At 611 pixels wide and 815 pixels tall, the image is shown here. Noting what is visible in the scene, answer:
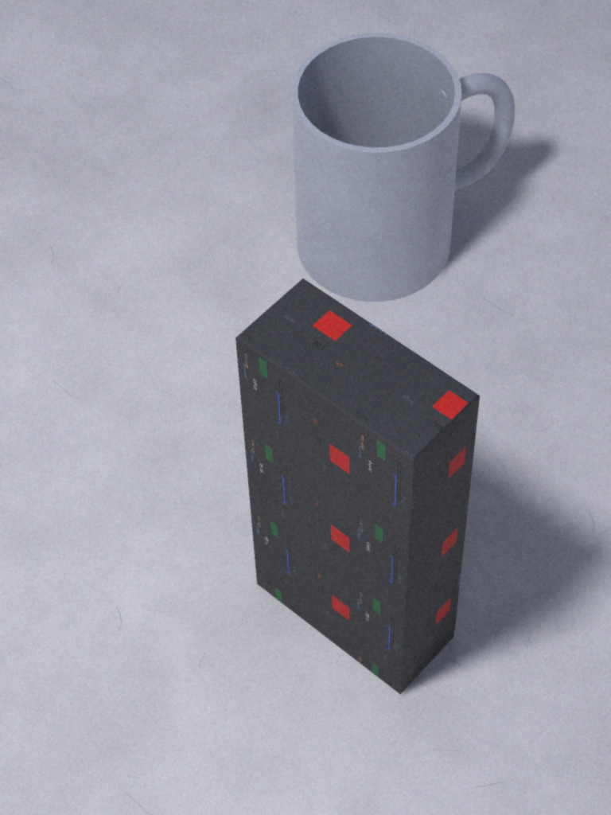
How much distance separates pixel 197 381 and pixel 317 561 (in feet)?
0.52

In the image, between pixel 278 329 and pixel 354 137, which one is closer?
pixel 278 329

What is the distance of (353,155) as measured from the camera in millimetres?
750

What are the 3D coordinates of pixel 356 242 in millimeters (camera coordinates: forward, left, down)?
(796, -24, -78)

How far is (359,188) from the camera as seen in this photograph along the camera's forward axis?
76.6cm

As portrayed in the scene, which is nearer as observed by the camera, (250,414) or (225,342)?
(250,414)

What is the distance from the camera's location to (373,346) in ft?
1.95

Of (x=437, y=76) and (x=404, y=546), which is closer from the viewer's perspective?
(x=404, y=546)

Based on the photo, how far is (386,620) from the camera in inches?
26.23

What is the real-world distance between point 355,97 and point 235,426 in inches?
6.73

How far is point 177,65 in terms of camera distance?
931mm

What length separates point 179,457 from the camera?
2.556 ft

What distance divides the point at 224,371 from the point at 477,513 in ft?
0.46

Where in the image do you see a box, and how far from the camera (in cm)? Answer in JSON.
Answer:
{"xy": [356, 480], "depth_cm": 60.4}

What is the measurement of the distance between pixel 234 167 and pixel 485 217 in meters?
0.13

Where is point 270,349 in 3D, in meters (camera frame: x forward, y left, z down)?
(0.593, 0.012, -0.020)

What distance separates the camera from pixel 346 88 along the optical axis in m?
0.81

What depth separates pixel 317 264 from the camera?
827mm
